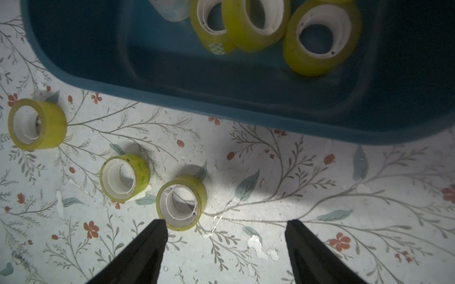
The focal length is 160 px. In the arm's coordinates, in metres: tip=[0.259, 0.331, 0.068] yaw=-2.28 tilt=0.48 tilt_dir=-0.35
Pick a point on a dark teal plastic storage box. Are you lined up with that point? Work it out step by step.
Dark teal plastic storage box: pixel (106, 44)
Where the gripper would land: (236, 196)
Gap right in the image: about -0.114 m
Gap up in the image: about 0.128 m
Image right, in the arm's axes = (cos(yaw), sin(yaw)) = (cos(-2.28), sin(-2.28)) = (-0.651, -0.759)
Image up, in the arm's axes = (-sin(yaw), cos(yaw)) = (0.759, -0.651)
Move = gap right * image right + gap up * image up = -0.114 * (-0.651, -0.759) + 0.128 * (0.759, -0.651) = (0.171, 0.003) m
Target = tip + move = (0.259, 0.331) + (0.171, 0.003) = (0.430, 0.334) m
Distance to move = sqrt(0.171^2 + 0.003^2) = 0.171 m
Lined up (within 0.02 m)? 0.171 >= 0.02, so no
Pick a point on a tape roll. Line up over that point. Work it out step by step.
Tape roll: pixel (337, 16)
Where the gripper would land: (236, 196)
Gap right in the image: about 0.072 m
Gap up in the image: about 0.132 m
Image right, in the arm's axes = (cos(yaw), sin(yaw)) = (cos(-2.28), sin(-2.28)) = (-0.651, -0.759)
Image up, in the arm's axes = (-sin(yaw), cos(yaw)) = (0.759, -0.651)
Move = gap right * image right + gap up * image up = 0.072 * (-0.651, -0.759) + 0.132 * (0.759, -0.651) = (0.053, -0.141) m
Target = tip + move = (0.259, 0.331) + (0.053, -0.141) = (0.312, 0.190) m
Distance to move = sqrt(0.053^2 + (-0.141)^2) = 0.151 m
Lined up before moving (within 0.02 m)? 0.151 >= 0.02, so no
